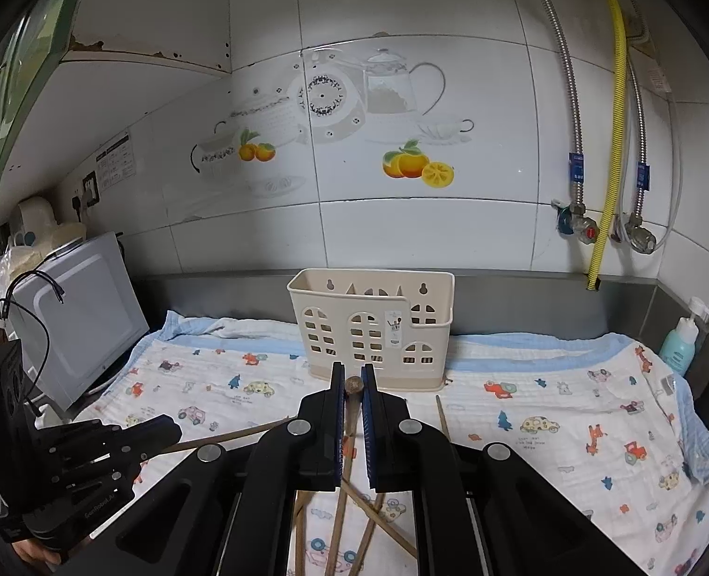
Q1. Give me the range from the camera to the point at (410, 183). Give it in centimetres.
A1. 38.8

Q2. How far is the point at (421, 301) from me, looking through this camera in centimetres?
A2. 36.4

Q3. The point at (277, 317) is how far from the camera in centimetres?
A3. 50.0

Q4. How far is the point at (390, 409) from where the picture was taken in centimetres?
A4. 9.3

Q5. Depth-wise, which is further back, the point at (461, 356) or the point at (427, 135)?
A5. point at (461, 356)

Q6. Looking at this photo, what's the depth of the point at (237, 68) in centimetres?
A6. 33.9

